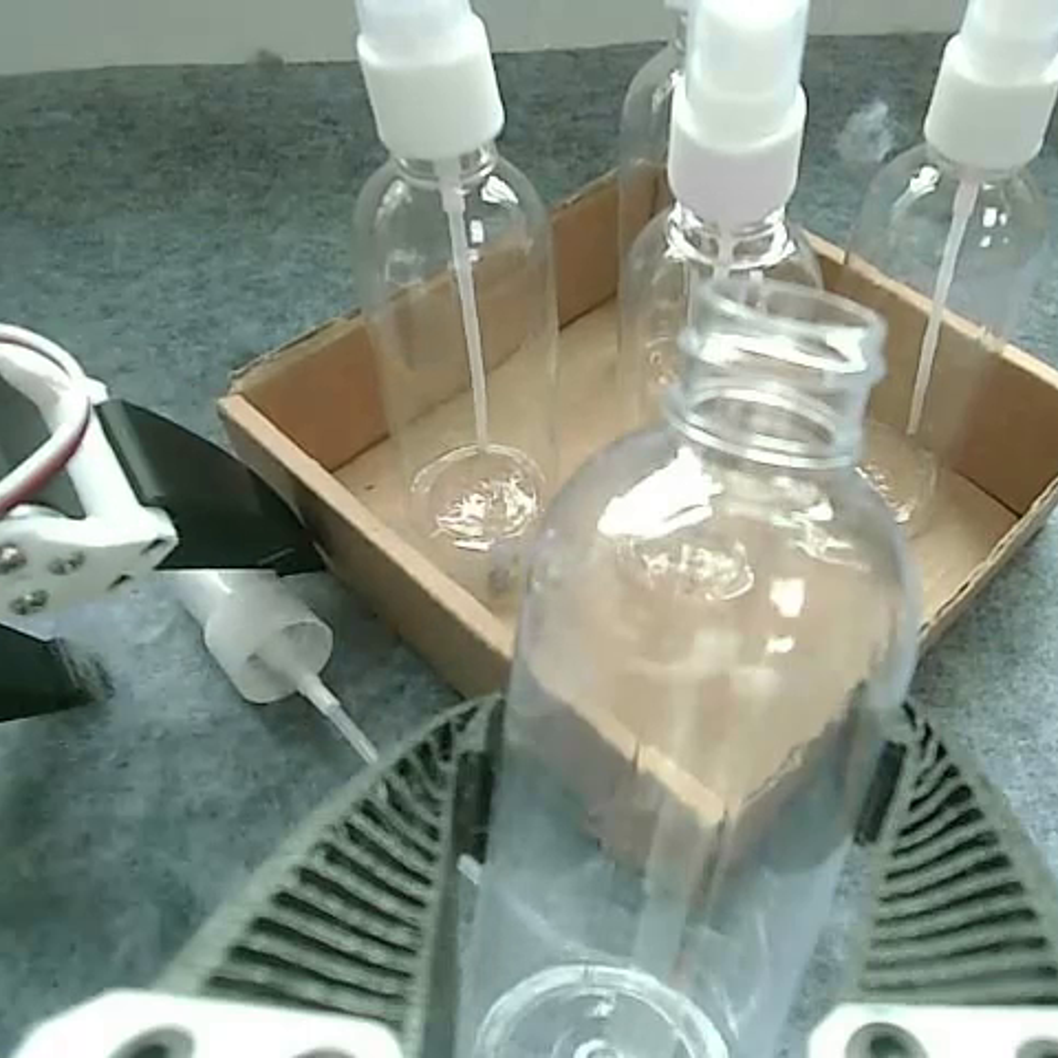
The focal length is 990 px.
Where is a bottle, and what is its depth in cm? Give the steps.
Location: (452, 252)
Edge pixels: (362, 306), (553, 293)
Apparent size = √((553 - 362)² + (306 - 293)²) = 191 px
Real size ≈ 3.9 cm
Depth = focal length · real size / apparent size = 990 · 3.9 / 191 = 20.2 cm
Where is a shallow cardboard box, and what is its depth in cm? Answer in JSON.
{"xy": [303, 413], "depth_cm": 25.0}
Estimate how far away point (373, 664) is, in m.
0.236
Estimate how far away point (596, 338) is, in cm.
30.6
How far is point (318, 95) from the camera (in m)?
0.388
